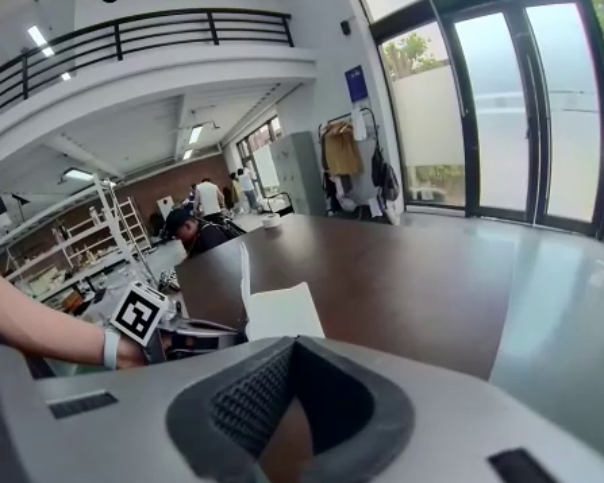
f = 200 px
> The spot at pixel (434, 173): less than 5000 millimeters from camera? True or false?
True
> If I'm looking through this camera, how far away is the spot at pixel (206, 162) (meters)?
5.032
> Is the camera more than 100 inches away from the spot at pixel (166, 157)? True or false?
True
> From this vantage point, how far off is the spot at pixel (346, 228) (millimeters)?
898
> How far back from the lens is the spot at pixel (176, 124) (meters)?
3.530
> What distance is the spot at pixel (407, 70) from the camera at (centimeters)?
202.2
